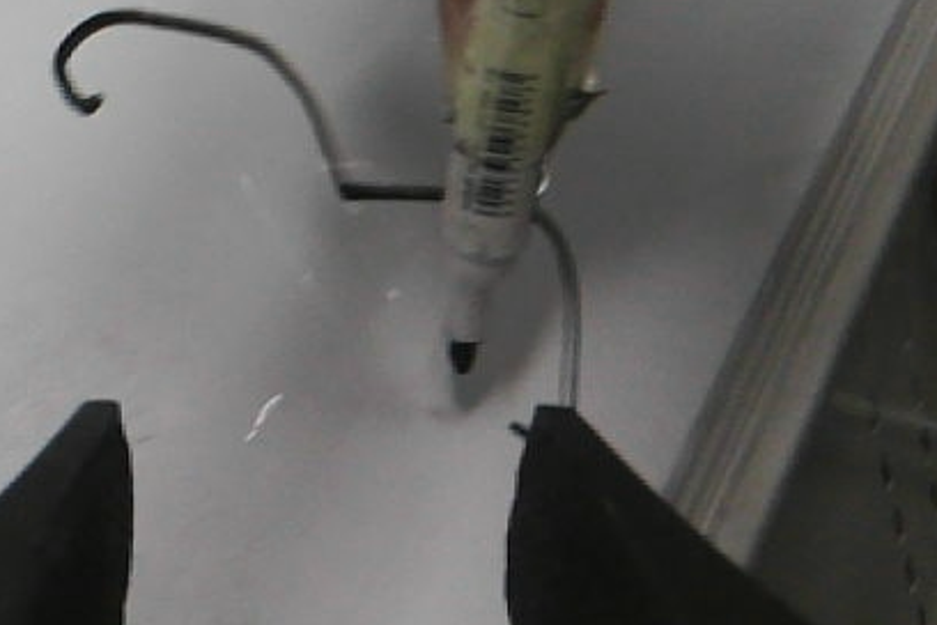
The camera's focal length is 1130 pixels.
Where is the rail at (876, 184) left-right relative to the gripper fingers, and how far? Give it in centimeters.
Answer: Right: 11.8 cm
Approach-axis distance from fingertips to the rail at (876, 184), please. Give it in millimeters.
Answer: 123 mm
